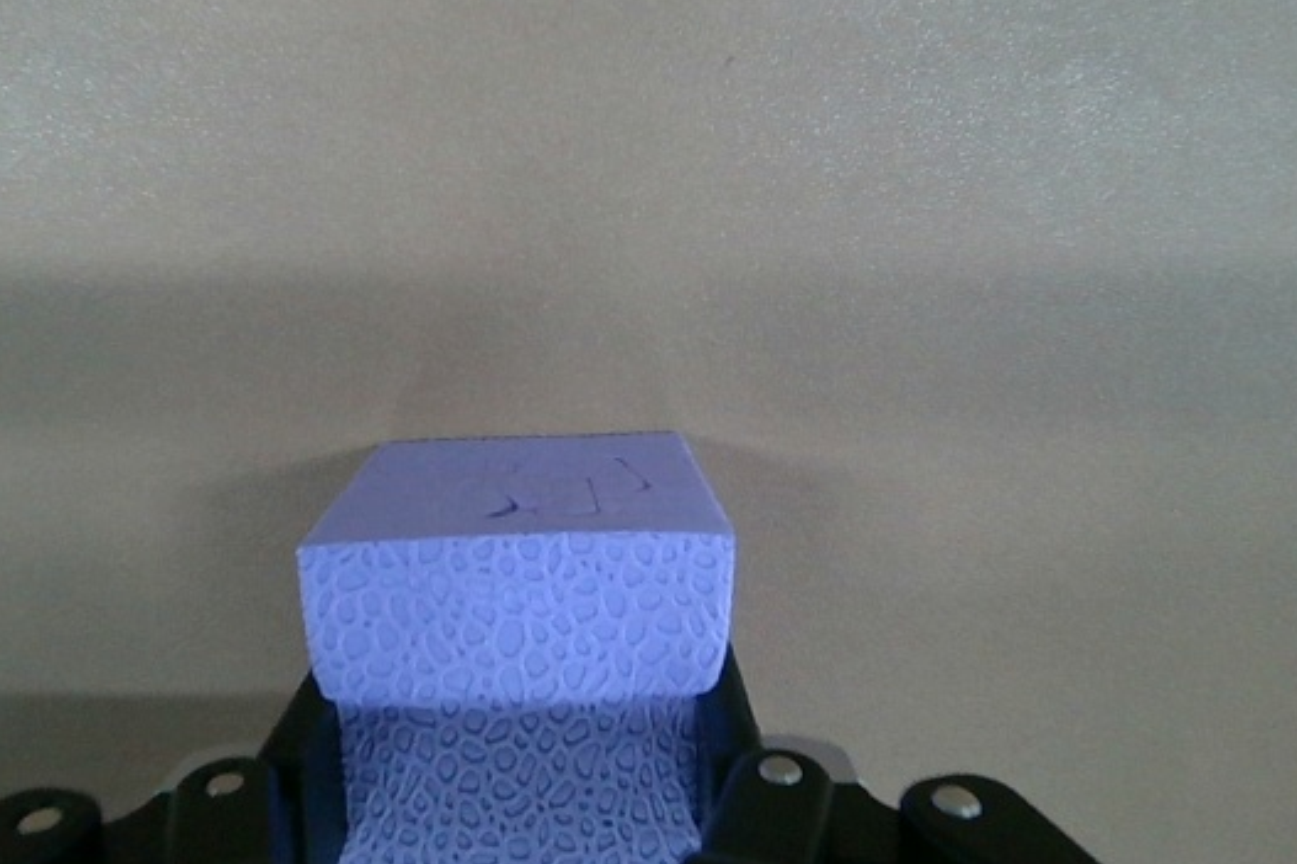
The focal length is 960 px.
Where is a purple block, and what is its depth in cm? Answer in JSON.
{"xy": [498, 569], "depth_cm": 13.4}
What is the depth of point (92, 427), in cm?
18.9
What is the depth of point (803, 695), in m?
0.201
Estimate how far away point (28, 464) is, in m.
0.190
